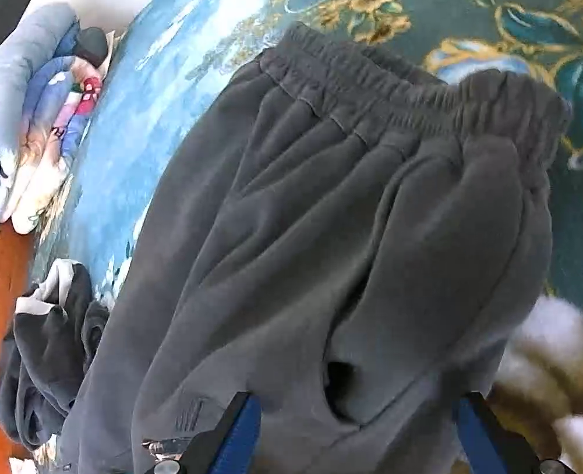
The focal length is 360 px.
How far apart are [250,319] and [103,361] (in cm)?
18.0

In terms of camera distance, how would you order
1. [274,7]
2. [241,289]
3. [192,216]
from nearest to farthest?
1. [241,289]
2. [192,216]
3. [274,7]

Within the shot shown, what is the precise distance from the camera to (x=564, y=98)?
4.99 inches

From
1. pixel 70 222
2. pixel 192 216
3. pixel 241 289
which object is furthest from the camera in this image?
pixel 70 222

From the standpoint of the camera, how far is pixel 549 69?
5.34 inches

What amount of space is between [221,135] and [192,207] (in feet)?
0.158

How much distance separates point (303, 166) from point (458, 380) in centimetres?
11.1

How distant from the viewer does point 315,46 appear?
19.1 cm

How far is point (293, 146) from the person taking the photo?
0.175 meters

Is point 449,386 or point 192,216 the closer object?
point 449,386

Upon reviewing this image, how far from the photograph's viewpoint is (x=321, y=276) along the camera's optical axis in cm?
13.5

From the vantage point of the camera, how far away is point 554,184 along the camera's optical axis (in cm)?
12.1

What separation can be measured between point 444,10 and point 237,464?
0.273m

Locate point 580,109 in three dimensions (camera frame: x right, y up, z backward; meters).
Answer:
(0.128, 0.069, -0.120)

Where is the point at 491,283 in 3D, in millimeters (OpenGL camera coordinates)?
(59, -12, -95)

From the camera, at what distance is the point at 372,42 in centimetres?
22.8

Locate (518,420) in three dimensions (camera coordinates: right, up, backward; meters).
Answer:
(0.084, -0.067, -0.101)

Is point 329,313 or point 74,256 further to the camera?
point 74,256

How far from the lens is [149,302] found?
0.761ft

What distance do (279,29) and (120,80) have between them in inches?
26.00

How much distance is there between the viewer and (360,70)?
16.9 centimetres

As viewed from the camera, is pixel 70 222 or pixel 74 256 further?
pixel 70 222

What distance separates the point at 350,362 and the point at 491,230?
60mm
